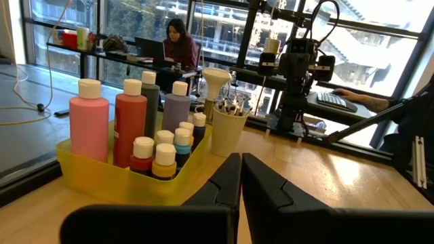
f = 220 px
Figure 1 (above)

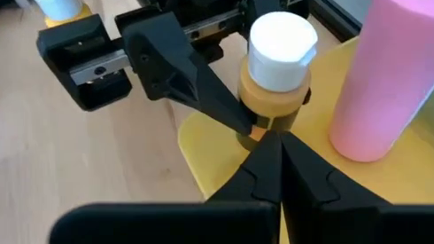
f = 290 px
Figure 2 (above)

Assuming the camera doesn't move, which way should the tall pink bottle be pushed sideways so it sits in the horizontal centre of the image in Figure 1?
right

